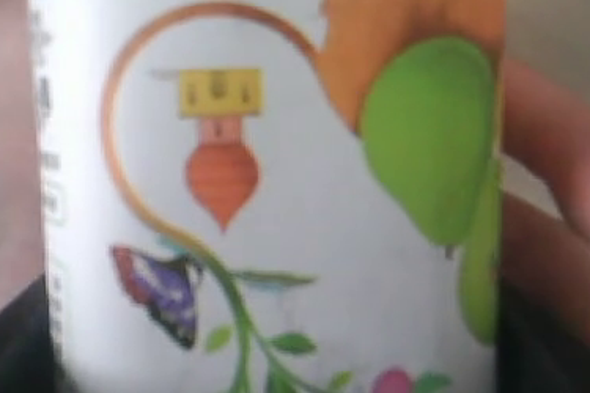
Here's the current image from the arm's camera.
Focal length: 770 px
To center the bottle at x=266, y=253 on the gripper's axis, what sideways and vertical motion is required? 0.003m left, 0.033m up
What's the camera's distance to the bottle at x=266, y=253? 0.076m
